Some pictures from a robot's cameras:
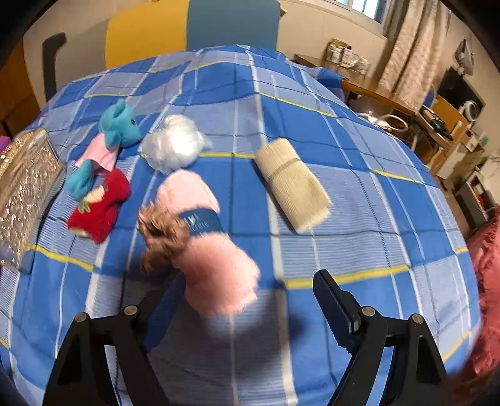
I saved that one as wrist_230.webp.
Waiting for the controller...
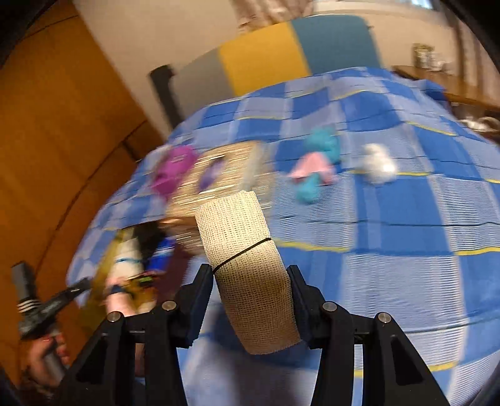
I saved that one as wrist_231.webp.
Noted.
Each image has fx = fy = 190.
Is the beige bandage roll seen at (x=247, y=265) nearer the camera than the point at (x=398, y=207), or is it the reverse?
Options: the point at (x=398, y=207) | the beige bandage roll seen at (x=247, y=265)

the beige bandage roll seen at (x=247, y=265)

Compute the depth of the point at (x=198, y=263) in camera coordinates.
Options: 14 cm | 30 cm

30 cm

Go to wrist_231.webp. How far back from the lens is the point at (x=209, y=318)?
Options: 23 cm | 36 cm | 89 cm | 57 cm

23 cm

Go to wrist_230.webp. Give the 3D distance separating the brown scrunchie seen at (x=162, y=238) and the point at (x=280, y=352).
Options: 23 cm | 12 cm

12 cm

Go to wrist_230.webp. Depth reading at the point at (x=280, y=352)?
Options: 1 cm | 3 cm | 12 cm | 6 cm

12 cm

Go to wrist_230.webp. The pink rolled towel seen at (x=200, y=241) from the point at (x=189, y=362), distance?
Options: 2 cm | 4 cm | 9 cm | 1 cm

9 cm

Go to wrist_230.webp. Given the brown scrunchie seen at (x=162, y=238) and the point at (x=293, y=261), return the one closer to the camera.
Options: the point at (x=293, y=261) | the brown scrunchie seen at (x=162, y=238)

the brown scrunchie seen at (x=162, y=238)

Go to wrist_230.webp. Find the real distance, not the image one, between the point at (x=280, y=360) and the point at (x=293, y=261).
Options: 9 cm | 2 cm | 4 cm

9 cm

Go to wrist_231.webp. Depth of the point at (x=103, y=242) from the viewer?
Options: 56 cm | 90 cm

56 cm

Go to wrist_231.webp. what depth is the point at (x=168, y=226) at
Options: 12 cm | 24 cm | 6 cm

24 cm

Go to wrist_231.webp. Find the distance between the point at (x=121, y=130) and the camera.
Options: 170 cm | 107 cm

107 cm

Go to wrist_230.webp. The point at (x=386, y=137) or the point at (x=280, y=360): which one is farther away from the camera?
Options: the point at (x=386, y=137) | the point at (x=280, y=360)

the point at (x=386, y=137)

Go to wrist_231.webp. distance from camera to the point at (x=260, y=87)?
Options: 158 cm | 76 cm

76 cm

